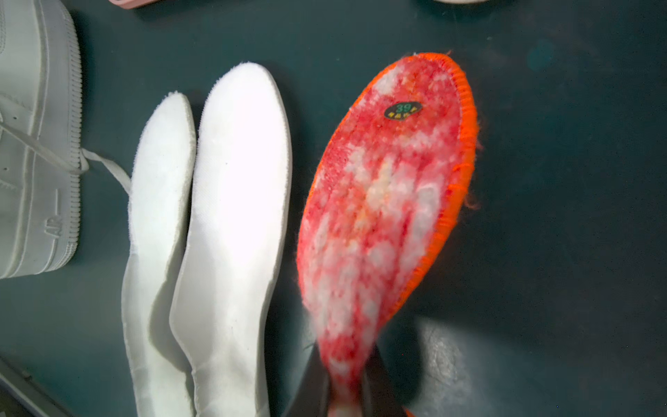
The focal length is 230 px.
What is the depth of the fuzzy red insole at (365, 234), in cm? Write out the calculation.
True span ≈ 11.5 cm
Endpoints: (316, 334), (453, 61)
Span in pixels = √((453 − 316)² + (334 − 61)²) = 305 px
Distance from the camera = focal length × true span ÷ span in pixels = 230 × 11.5 ÷ 305 = 8.7 cm
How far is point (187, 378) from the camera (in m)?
0.172
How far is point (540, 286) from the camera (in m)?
0.116
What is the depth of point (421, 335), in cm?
13.3
